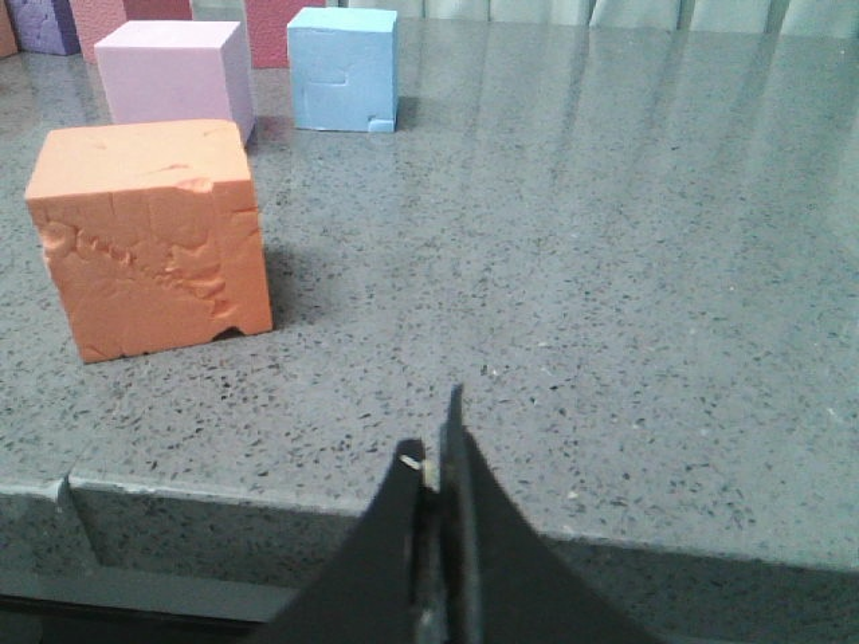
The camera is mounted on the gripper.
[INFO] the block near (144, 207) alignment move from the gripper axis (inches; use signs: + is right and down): (-3.5, -1.1)
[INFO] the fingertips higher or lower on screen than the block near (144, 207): lower
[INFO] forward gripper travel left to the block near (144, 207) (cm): 9.8
